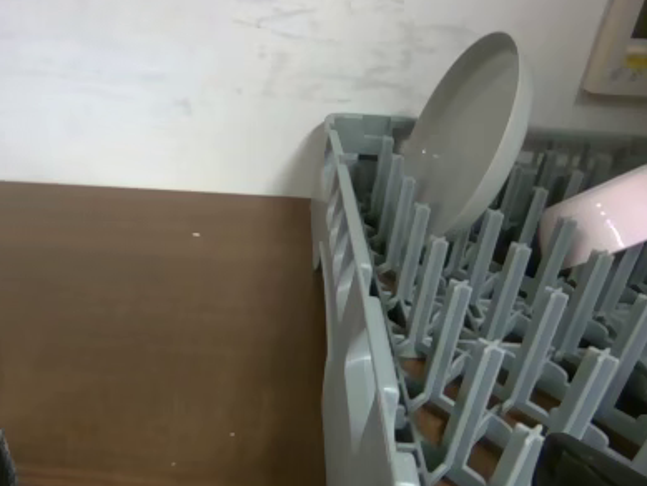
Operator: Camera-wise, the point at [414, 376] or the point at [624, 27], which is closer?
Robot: the point at [414, 376]
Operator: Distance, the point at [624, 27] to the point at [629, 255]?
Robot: 11.0 inches
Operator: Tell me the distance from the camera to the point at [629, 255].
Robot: 16.4 inches
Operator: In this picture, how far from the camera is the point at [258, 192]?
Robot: 24.5 inches
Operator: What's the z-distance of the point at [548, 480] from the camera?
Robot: 3.7 inches
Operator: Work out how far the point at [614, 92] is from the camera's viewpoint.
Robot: 23.6 inches
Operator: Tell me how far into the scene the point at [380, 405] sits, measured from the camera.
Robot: 8.0 inches
